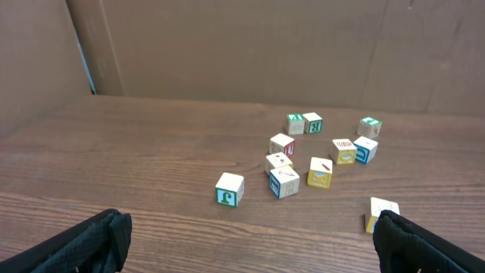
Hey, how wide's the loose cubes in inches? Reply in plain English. Edge to edge, the loose cubes spans 1.2 inches.
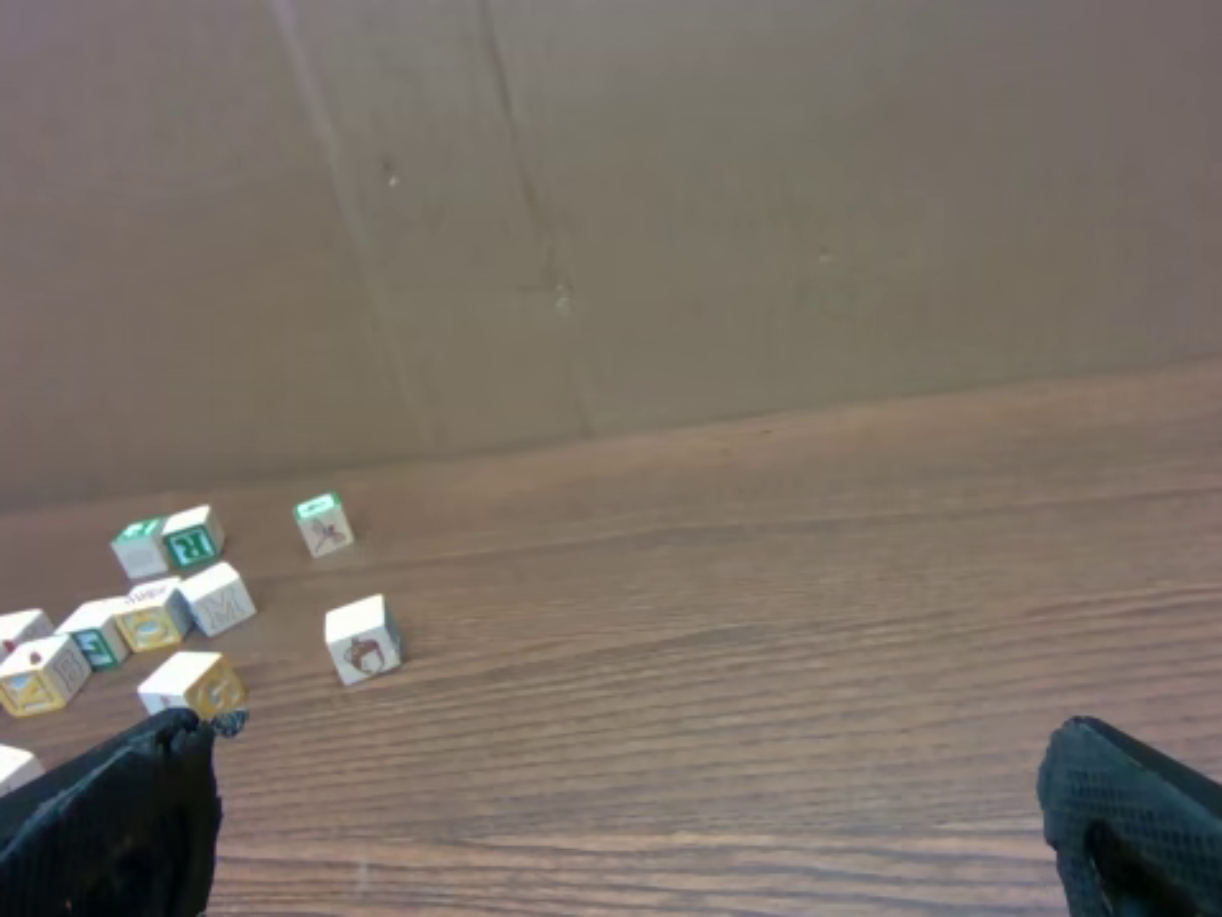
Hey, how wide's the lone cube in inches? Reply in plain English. Edge to edge, the lone cube spans 1.4 inches.
